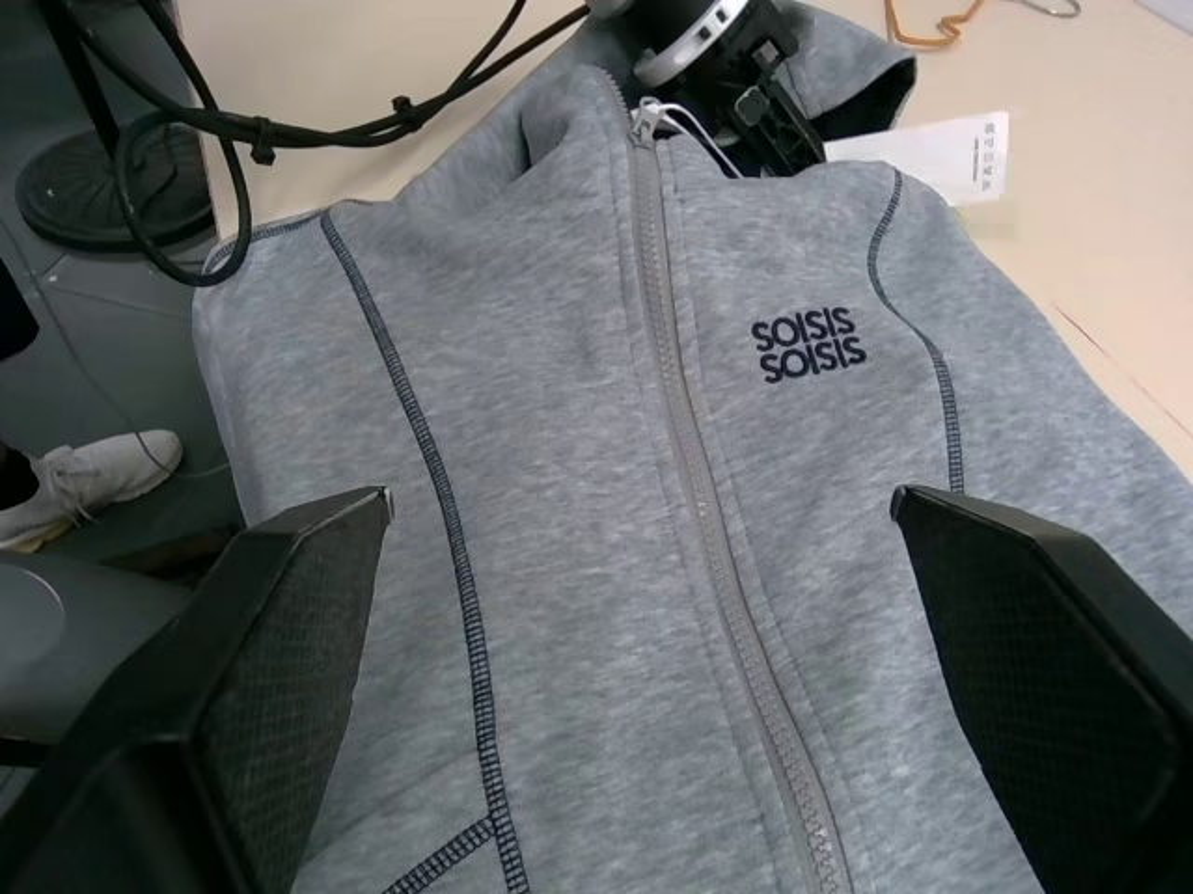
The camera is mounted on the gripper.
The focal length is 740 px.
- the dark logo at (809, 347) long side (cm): 4.0
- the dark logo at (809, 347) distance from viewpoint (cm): 29.0
